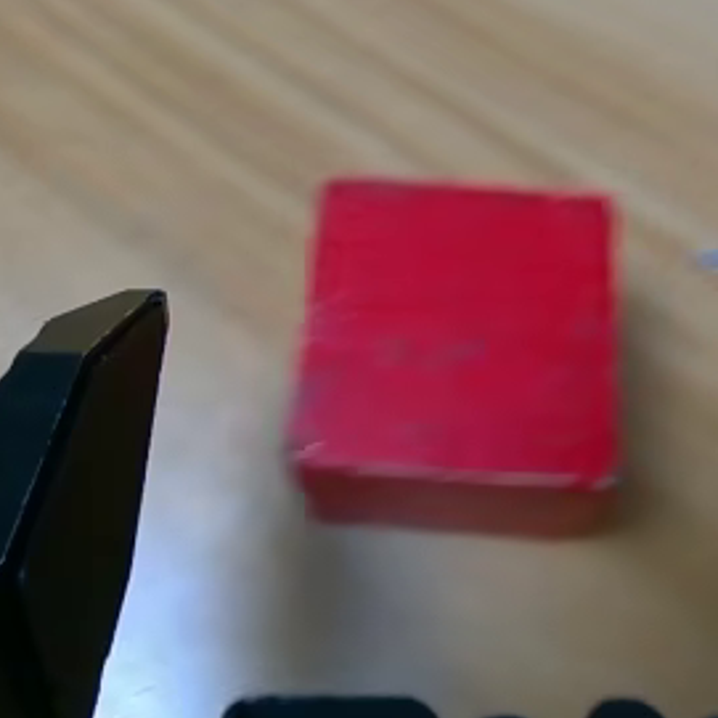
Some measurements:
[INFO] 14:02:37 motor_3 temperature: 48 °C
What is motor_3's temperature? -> The temperature of motor_3 is 48 °C.
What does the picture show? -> A worn red block sits on a wood-grain surface, with black gripper parts at the left and bottom edges.
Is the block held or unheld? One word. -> Unheld
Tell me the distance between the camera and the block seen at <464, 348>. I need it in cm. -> 13 cm.
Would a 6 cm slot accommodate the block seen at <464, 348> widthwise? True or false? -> True.
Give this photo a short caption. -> Red block near a black gripper
